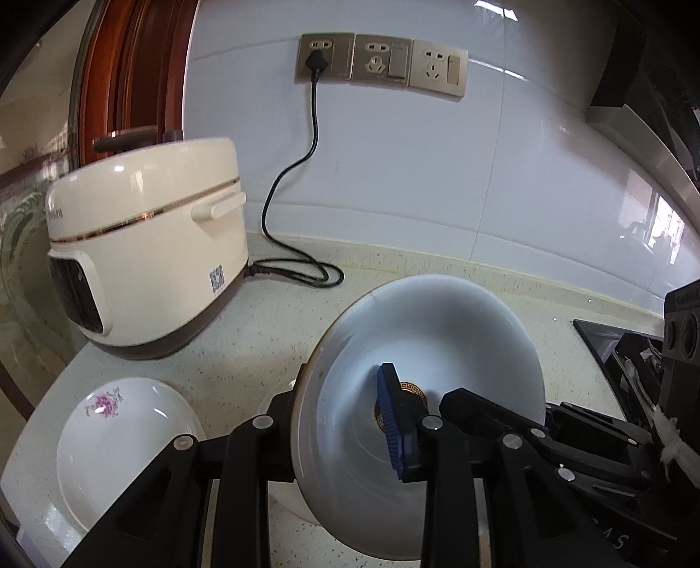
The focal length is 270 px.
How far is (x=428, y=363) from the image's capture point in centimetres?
12.6

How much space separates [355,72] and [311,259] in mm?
317

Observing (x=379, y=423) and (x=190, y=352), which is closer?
(x=379, y=423)

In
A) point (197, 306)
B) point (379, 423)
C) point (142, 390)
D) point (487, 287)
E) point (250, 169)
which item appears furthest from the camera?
point (487, 287)

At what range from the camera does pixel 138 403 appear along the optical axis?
17.2 centimetres

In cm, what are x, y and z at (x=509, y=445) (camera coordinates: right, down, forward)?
(4.9, 4.4, 6.1)

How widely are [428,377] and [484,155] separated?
0.379m

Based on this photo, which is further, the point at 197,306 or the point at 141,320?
the point at 197,306

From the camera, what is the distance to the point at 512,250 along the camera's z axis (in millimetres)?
412

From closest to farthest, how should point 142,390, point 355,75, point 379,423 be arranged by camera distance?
point 379,423, point 142,390, point 355,75

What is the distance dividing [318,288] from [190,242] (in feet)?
0.685

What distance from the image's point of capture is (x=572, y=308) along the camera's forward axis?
0.418m

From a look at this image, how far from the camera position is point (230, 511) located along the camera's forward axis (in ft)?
0.136

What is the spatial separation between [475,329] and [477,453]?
2.34 inches

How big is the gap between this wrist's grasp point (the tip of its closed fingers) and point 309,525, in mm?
134

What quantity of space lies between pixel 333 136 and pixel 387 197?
129mm

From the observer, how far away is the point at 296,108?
340 millimetres

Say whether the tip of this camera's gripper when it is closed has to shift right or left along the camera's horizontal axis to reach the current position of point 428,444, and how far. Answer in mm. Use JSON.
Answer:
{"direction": "right", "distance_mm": 25}

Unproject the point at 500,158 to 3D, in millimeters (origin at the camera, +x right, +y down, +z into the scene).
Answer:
(245, -222, 334)

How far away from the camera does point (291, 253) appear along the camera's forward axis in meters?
0.459

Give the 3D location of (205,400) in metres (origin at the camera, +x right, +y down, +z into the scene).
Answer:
(-0.134, 0.098, 0.221)

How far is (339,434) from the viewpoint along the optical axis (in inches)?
4.01

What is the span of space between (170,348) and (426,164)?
42.2cm

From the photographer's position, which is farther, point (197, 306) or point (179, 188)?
point (197, 306)

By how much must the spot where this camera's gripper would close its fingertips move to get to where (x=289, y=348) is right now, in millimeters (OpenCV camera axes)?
(-61, 21, 161)

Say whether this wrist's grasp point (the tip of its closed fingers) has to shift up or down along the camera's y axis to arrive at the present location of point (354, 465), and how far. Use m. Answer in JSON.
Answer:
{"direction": "down", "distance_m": 0.036}

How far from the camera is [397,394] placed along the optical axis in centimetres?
9.6
